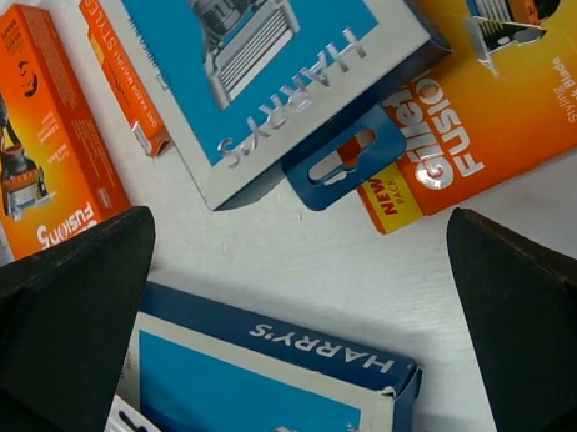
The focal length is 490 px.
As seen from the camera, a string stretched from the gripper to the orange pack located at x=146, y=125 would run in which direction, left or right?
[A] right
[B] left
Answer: [B] left
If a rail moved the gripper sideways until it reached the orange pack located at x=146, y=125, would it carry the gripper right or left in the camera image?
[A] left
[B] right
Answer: [A] left
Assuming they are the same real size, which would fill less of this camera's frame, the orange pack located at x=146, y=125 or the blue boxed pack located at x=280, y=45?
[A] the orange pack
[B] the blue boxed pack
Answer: [A] the orange pack
